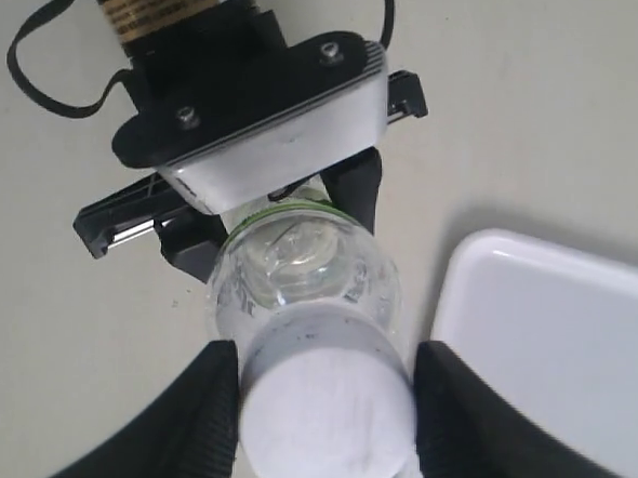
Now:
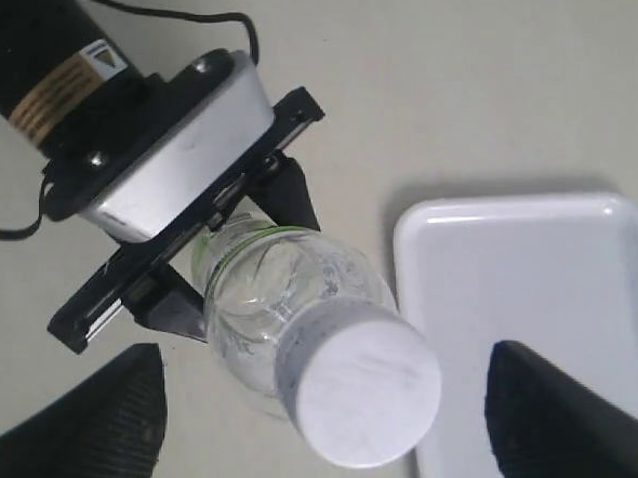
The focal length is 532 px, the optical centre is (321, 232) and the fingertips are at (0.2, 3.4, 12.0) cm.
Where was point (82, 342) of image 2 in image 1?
[102, 248]
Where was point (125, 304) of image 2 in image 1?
[157, 228]
